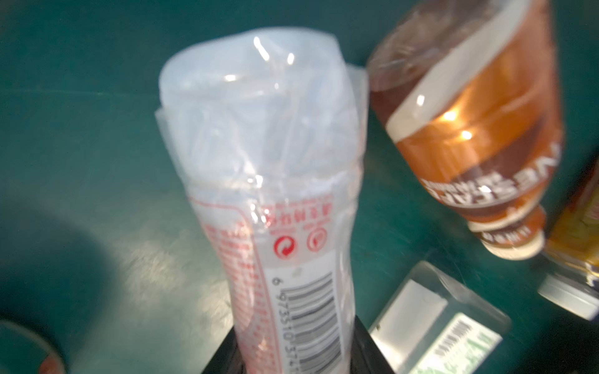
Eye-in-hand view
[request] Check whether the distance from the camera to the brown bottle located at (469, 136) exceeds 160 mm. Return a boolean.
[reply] False
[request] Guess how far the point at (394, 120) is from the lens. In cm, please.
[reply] 9.5 cm
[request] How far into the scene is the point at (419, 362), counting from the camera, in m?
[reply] 0.136 m
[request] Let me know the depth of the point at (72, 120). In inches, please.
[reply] 3.9 in
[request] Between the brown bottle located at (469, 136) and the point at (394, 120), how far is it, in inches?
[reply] 1.1 in
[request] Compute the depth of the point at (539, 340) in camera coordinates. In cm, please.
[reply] 23.3 cm
